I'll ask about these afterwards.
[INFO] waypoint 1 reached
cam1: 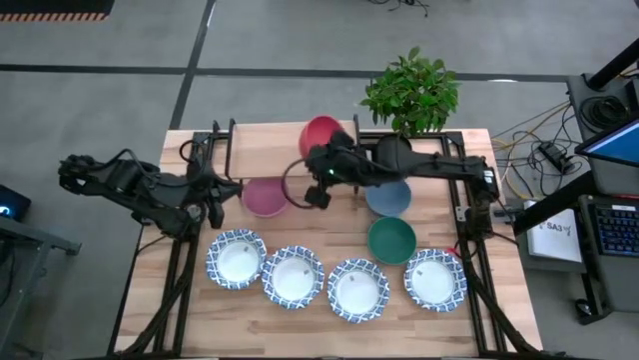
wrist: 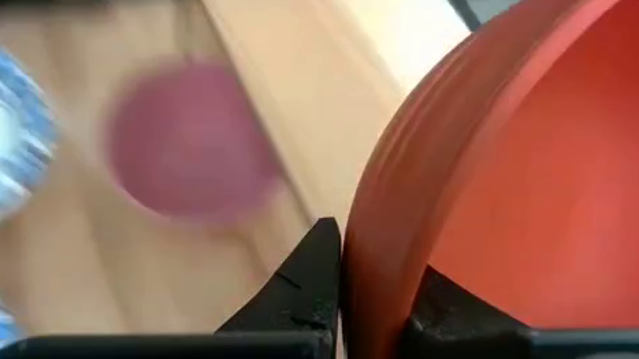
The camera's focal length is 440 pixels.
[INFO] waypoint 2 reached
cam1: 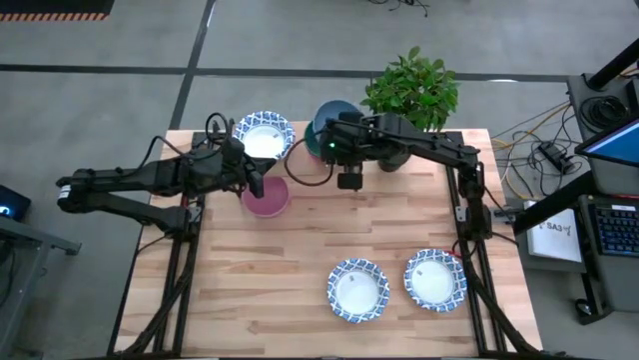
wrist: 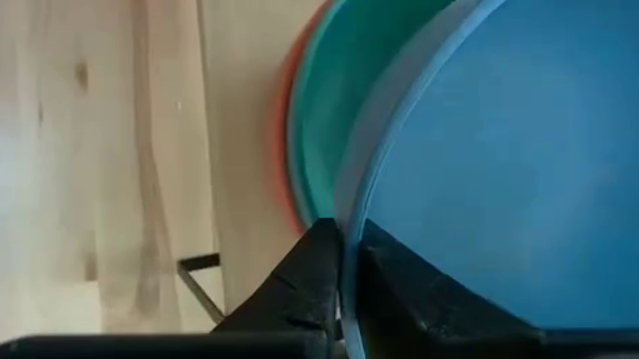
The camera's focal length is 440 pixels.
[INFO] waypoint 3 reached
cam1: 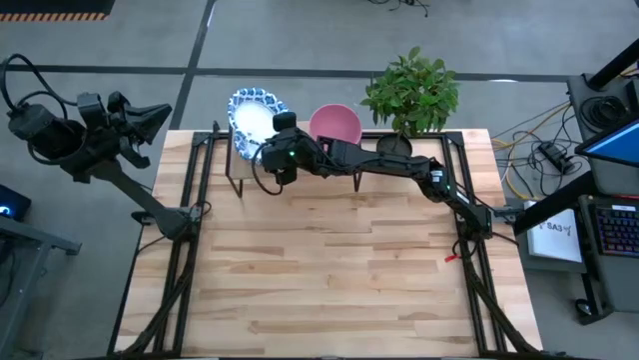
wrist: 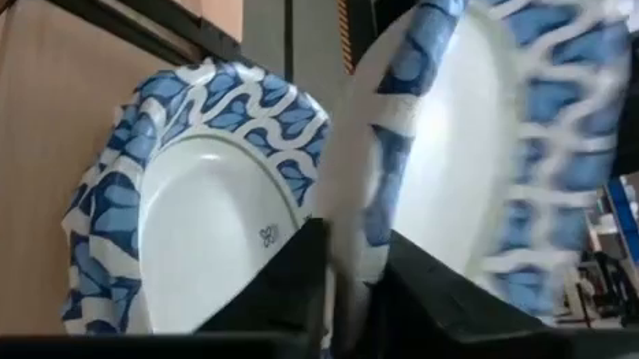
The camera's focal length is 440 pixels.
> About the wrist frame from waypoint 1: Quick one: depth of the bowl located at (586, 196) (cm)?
13.8cm
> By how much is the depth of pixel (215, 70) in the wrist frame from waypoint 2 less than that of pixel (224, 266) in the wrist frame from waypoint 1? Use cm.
15.9cm
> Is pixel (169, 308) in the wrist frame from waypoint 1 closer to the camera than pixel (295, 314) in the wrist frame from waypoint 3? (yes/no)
no
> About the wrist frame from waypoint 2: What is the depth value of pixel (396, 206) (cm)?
12.0cm
